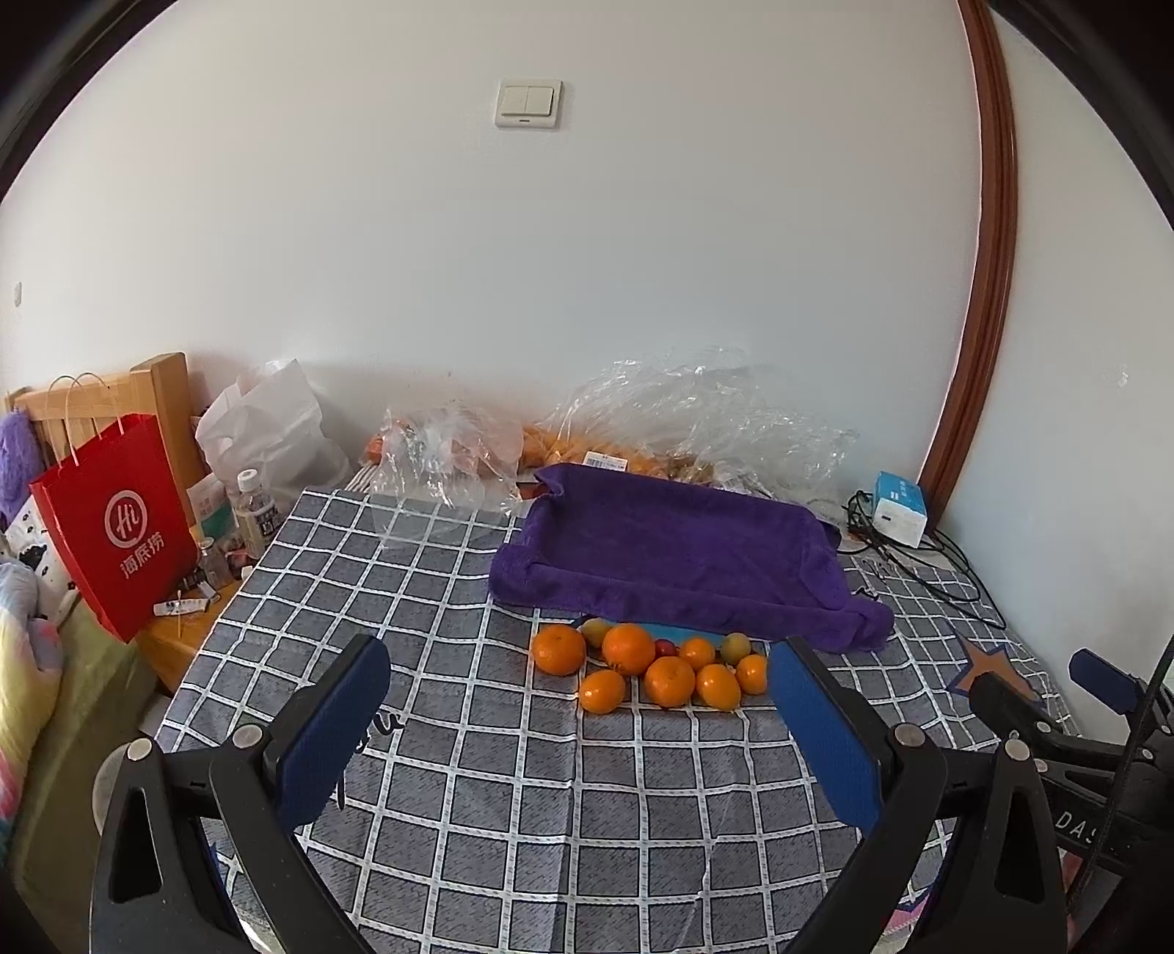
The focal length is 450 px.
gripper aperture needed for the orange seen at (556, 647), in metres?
It measures about 0.042 metres.

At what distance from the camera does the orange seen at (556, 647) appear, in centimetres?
32.7 centimetres from the camera.

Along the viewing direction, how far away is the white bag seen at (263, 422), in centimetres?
It's 49.3 centimetres away.

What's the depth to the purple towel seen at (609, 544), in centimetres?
47.7 centimetres or so.

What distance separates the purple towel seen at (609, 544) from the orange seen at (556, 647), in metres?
Roughly 0.171 metres.

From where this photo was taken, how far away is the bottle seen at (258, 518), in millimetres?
It's roughly 455 millimetres from the lens.

